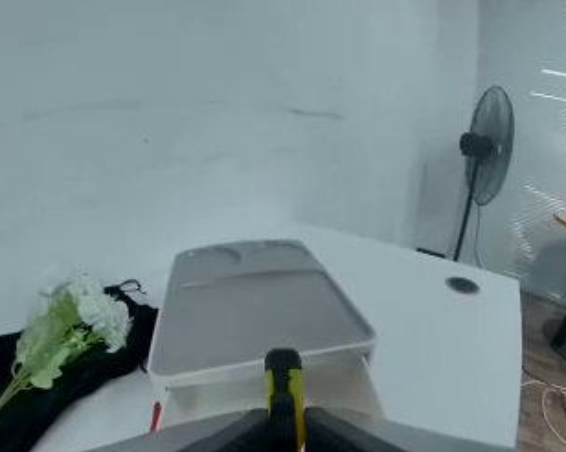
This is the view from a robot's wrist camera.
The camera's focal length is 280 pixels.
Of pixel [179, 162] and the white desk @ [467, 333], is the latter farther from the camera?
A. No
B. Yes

A.

